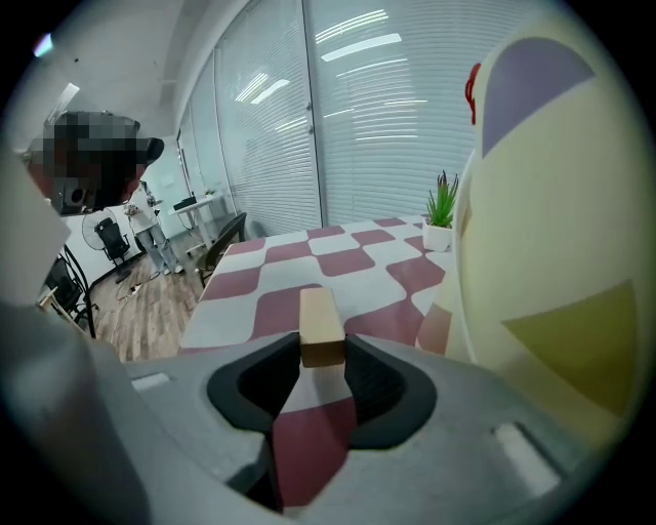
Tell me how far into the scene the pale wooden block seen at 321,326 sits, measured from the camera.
approximately 11.5 centimetres
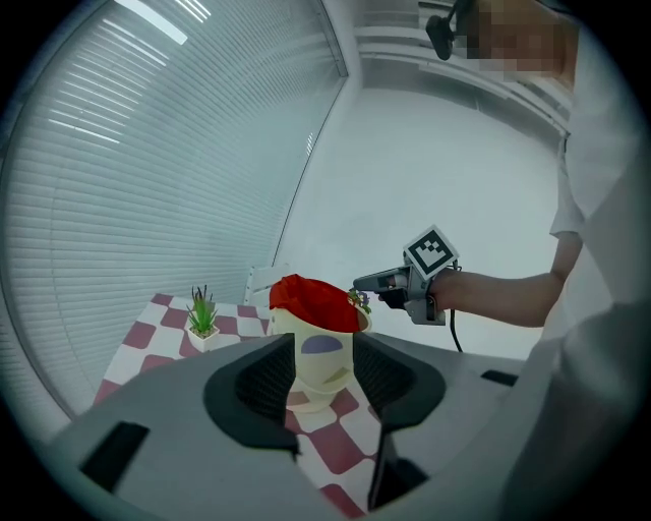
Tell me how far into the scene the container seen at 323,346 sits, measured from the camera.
approximately 18.5 centimetres
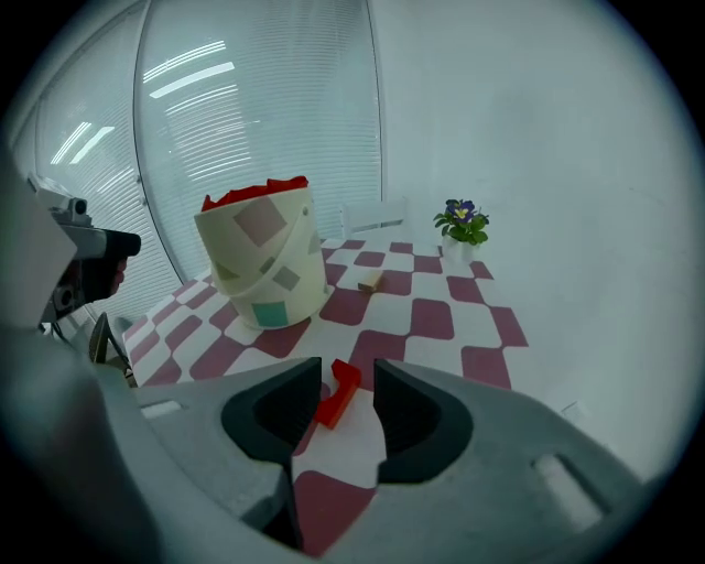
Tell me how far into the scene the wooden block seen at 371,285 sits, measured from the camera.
approximately 29.8 centimetres
